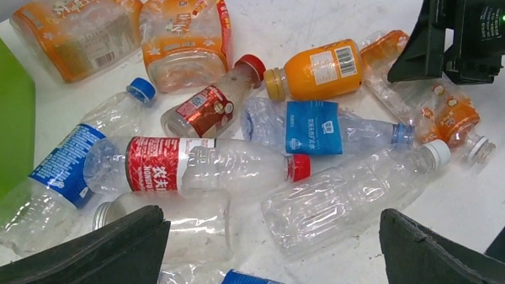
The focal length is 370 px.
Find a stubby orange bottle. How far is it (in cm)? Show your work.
Pixel: (321, 73)
Opposite edges: (266, 89), (361, 62)
Span in pixels = √((361 − 266)² + (89 − 62)²) = 99 px
Physical span ≈ 11.7 cm
Distance from the camera = focal length × physical span ÷ span in pixels = 370 × 11.7 ÷ 99 = 43.7 cm
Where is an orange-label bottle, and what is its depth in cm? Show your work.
Pixel: (81, 23)
Opposite edges: (40, 48), (139, 0)
Span in pixels = √((139 − 40)² + (48 − 0)²) = 110 px
Physical span ≈ 13.9 cm
Distance from the camera = focal length × physical span ÷ span in pixels = 370 × 13.9 ÷ 110 = 46.8 cm
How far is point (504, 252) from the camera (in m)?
0.389
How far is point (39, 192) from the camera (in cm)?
35.8
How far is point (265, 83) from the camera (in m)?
0.449
